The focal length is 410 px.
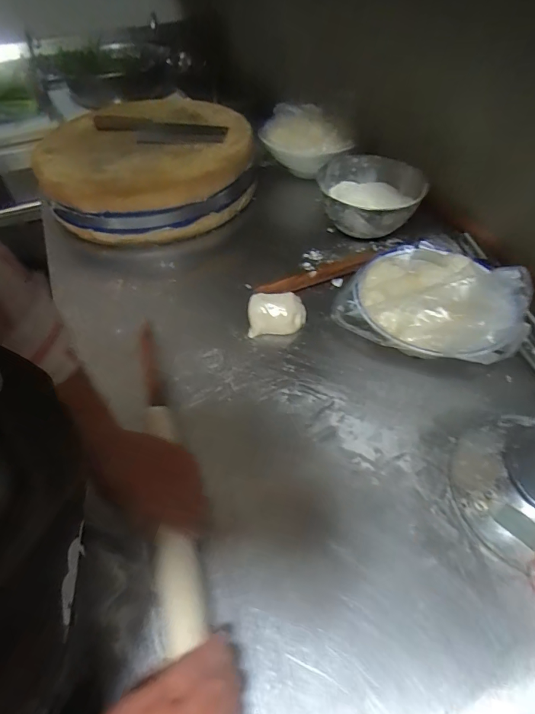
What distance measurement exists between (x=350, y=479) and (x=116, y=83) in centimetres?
124.2

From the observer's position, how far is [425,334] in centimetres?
51.1

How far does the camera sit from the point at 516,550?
429mm

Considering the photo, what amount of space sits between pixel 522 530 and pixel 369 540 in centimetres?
15.6

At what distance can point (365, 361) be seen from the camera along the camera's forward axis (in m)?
0.624

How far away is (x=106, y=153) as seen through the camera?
0.859 m

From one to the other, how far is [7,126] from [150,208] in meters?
0.795

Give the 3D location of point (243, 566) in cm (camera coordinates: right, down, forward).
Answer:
(-2.6, 22.6, 43.9)

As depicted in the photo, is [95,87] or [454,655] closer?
[454,655]

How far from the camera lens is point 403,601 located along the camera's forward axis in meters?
0.413

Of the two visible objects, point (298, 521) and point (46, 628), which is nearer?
point (46, 628)

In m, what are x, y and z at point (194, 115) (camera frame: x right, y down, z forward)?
(-0.173, -0.574, 0.970)

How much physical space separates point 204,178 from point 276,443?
52.1cm

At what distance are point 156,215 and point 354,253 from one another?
1.248 feet

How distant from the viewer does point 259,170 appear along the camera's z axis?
3.369ft

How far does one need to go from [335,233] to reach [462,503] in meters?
0.559

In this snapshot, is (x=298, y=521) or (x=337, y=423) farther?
(x=337, y=423)

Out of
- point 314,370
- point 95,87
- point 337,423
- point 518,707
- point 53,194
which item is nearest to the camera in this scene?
point 518,707

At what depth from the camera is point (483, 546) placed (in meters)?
0.445

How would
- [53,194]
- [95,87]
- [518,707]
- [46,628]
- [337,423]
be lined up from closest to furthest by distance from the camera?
[46,628]
[518,707]
[337,423]
[53,194]
[95,87]

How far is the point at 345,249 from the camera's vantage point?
79.5cm

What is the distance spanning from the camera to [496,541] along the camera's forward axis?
0.438 m

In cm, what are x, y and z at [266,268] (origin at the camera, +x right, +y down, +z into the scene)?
(-0.1, -16.9, 78.1)
